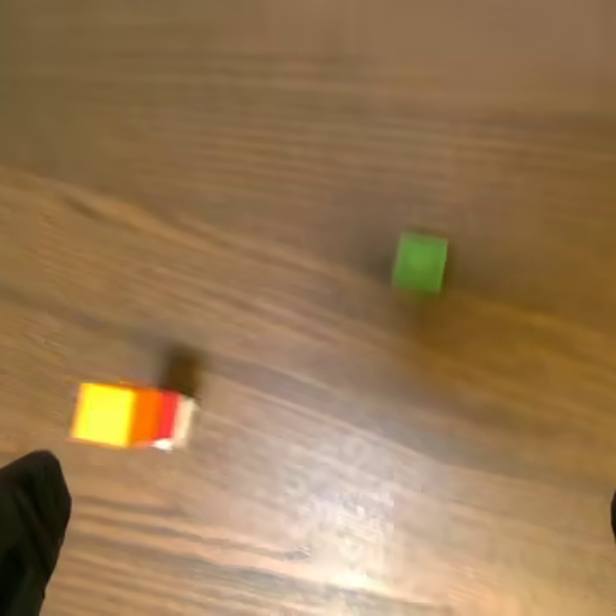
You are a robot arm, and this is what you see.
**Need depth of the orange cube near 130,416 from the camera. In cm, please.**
around 27.8 cm

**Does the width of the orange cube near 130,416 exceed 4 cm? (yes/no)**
no

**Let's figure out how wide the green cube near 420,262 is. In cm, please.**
around 3.0 cm

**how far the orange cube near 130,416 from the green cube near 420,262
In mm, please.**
around 181 mm

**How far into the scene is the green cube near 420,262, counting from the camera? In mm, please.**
around 334 mm

